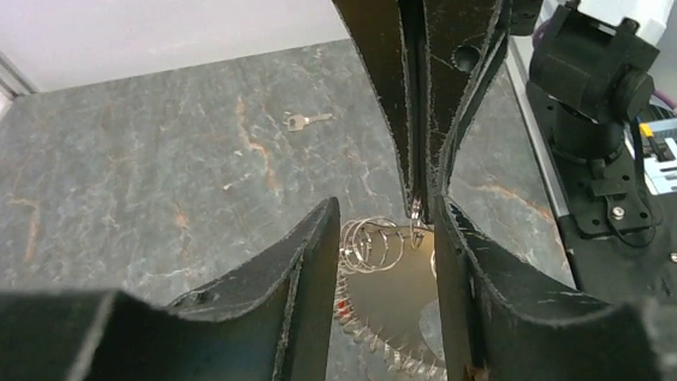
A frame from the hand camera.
how far from the key are the gripper tips right now
a. 8.8 cm
b. 42.3 cm
c. 4.0 cm
d. 19.3 cm
Answer:
b. 42.3 cm
